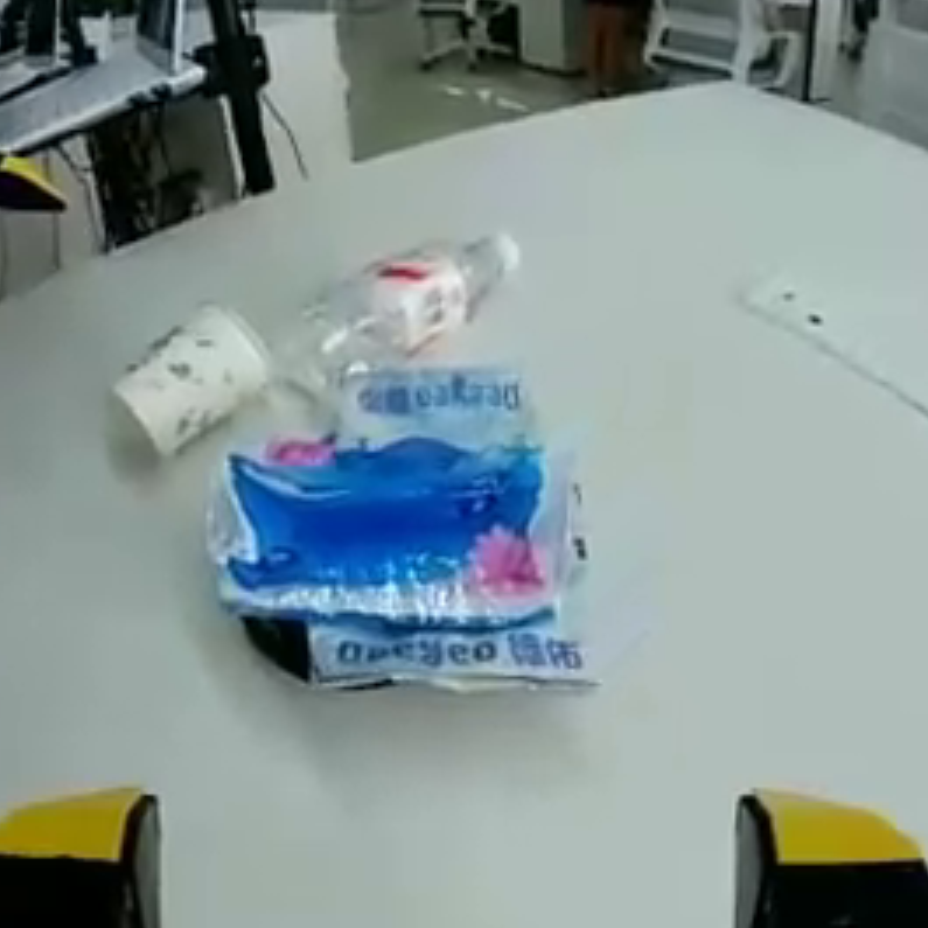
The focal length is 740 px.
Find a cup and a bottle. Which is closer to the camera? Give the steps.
Cup: at (201, 369), depth ≈ 39.7 cm
Bottle: at (411, 299), depth ≈ 44.2 cm
Comparison: 39.7 < 44.2
Answer: cup
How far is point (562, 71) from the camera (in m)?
3.819
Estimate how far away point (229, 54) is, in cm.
71.8
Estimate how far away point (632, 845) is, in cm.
23.8
